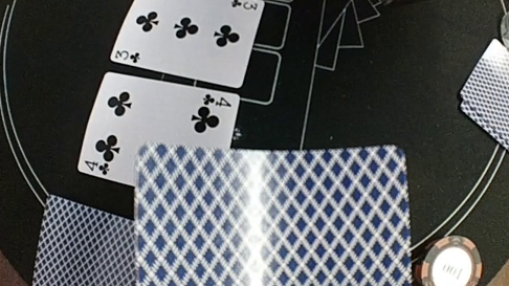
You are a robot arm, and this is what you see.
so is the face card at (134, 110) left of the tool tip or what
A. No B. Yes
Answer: B. Yes
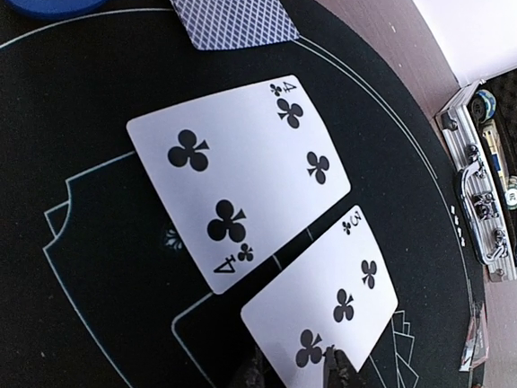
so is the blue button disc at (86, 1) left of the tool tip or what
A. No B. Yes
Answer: B. Yes
